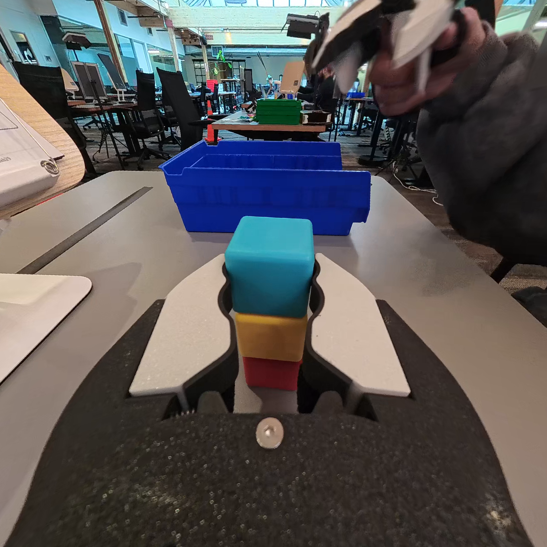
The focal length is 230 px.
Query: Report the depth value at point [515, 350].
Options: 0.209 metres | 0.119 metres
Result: 0.209 metres
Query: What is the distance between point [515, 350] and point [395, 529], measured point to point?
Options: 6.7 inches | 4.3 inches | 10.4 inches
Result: 10.4 inches
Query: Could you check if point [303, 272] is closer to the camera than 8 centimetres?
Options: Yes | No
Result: No
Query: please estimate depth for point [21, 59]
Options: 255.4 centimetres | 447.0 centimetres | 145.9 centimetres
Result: 447.0 centimetres
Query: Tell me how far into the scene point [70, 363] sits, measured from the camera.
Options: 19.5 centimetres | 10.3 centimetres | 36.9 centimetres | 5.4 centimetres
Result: 19.5 centimetres
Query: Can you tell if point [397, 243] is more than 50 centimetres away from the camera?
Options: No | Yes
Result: No
